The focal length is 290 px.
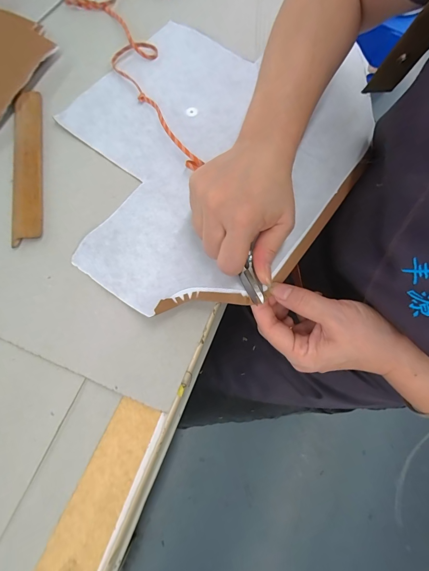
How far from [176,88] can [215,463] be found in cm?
93.5

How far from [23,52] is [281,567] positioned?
1283 mm

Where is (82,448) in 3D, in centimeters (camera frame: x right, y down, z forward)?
(-10.5, 12.9, 23.2)

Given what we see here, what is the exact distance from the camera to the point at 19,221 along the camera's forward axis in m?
0.288

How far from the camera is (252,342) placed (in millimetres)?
412

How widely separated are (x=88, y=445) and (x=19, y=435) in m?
0.057

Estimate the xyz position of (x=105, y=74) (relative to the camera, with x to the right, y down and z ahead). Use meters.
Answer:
(-0.130, -0.251, 0.349)

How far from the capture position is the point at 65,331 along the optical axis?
25.8 cm

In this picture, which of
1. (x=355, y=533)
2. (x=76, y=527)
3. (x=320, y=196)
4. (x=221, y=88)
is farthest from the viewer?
(x=355, y=533)

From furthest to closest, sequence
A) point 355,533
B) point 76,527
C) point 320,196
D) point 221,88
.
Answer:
point 355,533 > point 221,88 > point 320,196 > point 76,527

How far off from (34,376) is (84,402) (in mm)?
49

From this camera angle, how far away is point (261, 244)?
9.53 inches

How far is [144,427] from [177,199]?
21.2 centimetres

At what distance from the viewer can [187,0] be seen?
0.395 metres

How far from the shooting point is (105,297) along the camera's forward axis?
0.266 meters

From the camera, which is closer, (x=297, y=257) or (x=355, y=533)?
(x=297, y=257)

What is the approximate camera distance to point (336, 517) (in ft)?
2.900

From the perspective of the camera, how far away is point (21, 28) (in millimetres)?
346

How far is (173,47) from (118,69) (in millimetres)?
75

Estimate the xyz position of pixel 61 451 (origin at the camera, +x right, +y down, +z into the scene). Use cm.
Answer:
(-12.1, 13.1, 23.1)

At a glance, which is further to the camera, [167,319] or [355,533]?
[355,533]

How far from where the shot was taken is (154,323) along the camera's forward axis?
10.12 inches

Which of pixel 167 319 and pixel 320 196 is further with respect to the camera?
pixel 320 196
